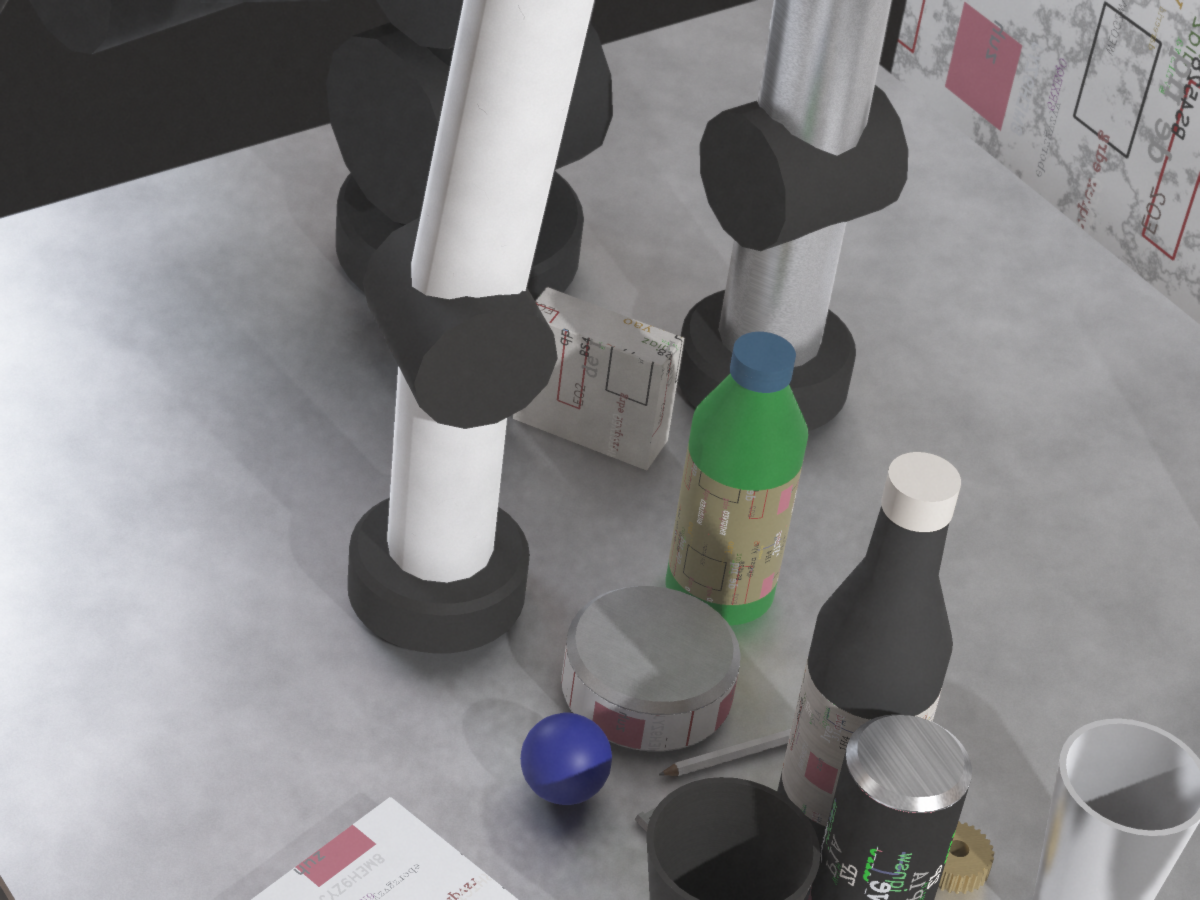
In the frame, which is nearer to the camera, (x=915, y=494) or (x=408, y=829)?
(x=915, y=494)

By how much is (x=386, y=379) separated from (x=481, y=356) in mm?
278

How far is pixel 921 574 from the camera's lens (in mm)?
1043

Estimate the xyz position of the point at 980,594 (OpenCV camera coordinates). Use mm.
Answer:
(199, 76, 1311)

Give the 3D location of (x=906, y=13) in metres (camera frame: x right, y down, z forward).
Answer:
(0.226, -0.321, 1.845)

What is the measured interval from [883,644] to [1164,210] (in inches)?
28.35

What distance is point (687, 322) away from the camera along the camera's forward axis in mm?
1401

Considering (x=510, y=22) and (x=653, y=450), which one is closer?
(x=510, y=22)

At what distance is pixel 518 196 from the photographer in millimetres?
1081

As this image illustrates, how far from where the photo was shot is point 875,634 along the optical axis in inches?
41.65

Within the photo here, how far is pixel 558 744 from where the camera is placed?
45.30 inches

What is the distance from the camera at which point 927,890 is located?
106.9 cm

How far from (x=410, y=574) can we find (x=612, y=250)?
1.112ft

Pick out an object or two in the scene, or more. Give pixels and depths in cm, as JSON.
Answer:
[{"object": "can", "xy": [651, 667], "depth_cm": 120.0}, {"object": "bottle", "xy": [876, 634], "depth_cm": 105.8}]

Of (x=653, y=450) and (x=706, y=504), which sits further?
(x=653, y=450)

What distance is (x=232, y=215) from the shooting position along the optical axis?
58.51 inches

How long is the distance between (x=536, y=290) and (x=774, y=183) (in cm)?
20.5

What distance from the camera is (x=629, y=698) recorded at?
118.5cm
